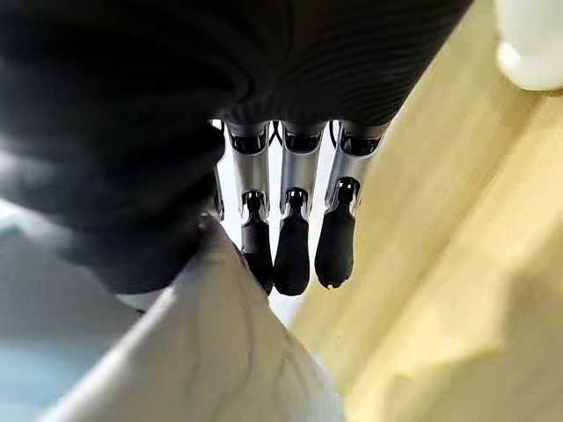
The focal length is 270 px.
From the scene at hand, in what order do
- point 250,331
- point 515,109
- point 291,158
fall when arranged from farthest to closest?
point 515,109 → point 291,158 → point 250,331

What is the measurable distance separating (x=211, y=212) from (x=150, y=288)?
25mm

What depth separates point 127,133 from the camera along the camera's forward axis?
0.130 ft

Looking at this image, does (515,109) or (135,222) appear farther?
(515,109)

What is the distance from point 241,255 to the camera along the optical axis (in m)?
0.084

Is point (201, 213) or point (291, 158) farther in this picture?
point (291, 158)

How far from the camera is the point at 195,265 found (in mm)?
64

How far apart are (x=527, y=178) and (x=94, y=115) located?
0.771 feet

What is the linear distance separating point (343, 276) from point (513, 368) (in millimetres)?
160

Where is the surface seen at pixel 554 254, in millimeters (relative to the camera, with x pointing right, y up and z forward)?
(179, -21, 167)

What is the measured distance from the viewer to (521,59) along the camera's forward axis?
142 mm

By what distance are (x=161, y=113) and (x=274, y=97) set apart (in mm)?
32

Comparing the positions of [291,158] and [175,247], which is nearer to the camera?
[175,247]

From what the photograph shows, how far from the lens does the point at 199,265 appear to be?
6.4 cm

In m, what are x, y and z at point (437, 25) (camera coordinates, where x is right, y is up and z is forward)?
(0.033, 0.040, 0.053)

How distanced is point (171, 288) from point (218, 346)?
0.018 metres

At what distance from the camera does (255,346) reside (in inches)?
2.88

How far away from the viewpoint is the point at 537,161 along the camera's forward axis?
0.554 ft

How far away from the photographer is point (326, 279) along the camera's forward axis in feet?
0.404

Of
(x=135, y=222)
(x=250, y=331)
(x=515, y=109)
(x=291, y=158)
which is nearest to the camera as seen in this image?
(x=135, y=222)

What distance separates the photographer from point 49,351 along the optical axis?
69 millimetres

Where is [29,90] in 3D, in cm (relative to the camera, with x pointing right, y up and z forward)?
(-2.9, 1.6, 3.1)

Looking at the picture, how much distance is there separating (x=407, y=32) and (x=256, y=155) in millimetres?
75
